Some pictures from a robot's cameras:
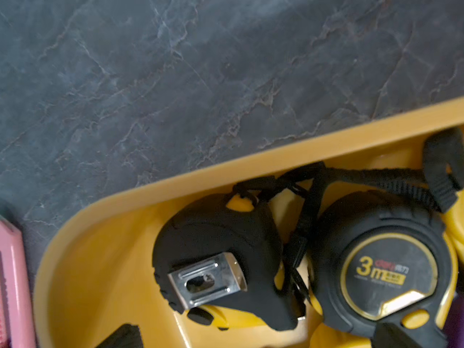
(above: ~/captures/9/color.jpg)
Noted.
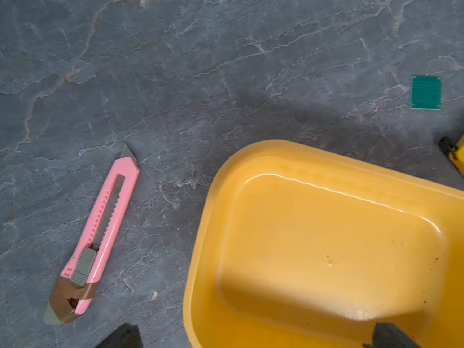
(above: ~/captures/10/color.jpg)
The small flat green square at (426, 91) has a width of 3 cm.
